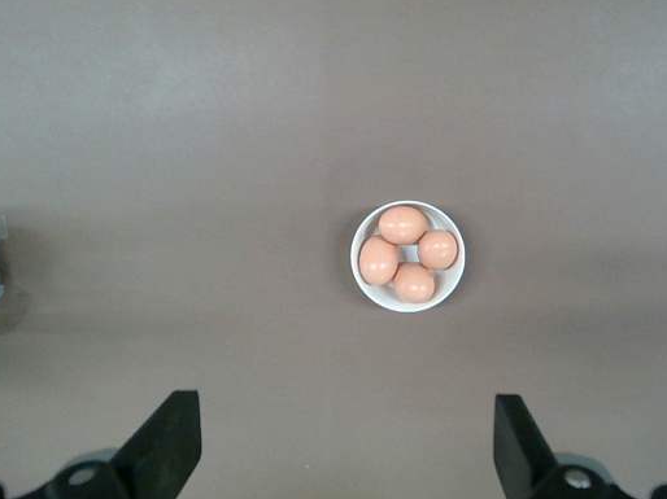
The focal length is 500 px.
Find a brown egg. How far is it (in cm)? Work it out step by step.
Location: (414, 284)
Opposite edges: (393, 283), (434, 283)
Size in the image = 434 - 393 = 41 px
Real size ~ 4.2 cm
Distance from the camera = focal length * real size / size in the image = 500 * 4.2 / 41 = 51.2 cm
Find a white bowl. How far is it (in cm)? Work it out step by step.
Location: (383, 294)
Opposite edges: (351, 256), (465, 256)
Size in the image = 465 - 351 = 114 px
Real size ~ 12.1 cm
Distance from the camera = focal length * real size / size in the image = 500 * 12.1 / 114 = 53.1 cm
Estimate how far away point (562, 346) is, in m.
0.582
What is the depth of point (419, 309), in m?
0.537
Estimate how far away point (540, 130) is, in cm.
54.3
